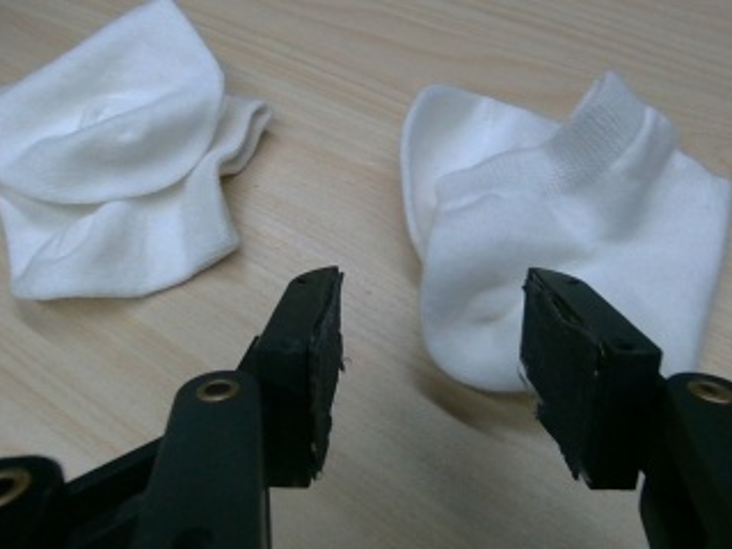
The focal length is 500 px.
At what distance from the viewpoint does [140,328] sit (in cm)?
14.0

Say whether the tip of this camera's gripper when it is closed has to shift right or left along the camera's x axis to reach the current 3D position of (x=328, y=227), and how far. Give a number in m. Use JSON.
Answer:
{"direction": "left", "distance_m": 0.025}

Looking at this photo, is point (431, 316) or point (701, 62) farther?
point (701, 62)

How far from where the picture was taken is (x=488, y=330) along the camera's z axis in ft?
0.395

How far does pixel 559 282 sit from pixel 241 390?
0.187ft

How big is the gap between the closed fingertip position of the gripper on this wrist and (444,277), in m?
0.010

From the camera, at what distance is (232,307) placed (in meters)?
0.143

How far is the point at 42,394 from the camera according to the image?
0.433 feet

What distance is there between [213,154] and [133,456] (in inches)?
4.47

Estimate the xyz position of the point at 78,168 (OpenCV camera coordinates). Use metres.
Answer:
(-0.085, -0.032, 0.150)

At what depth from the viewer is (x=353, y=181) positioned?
16.5cm

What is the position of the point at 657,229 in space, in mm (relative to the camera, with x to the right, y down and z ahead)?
(80, -12, 133)

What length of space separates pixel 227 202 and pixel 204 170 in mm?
12

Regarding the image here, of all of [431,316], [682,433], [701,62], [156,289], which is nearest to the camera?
[682,433]

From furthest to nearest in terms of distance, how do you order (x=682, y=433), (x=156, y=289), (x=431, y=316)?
(x=156, y=289), (x=431, y=316), (x=682, y=433)

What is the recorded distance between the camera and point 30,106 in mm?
161

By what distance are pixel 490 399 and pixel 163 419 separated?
8.3 cm

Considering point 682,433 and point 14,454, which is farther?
point 14,454

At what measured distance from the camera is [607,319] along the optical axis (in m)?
0.073

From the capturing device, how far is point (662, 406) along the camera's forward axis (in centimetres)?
6.4

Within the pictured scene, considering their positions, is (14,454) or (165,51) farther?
(165,51)

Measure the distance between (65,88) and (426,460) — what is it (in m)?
0.158

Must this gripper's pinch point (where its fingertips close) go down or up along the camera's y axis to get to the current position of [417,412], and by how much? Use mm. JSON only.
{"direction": "down", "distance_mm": 28}

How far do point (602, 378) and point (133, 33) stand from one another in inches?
6.85

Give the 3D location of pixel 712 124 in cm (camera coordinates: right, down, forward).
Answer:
(12.5, -5.4, 17.2)

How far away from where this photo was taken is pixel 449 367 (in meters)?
0.118

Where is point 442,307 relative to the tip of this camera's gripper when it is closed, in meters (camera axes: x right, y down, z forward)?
(0.005, 0.002, 0.008)
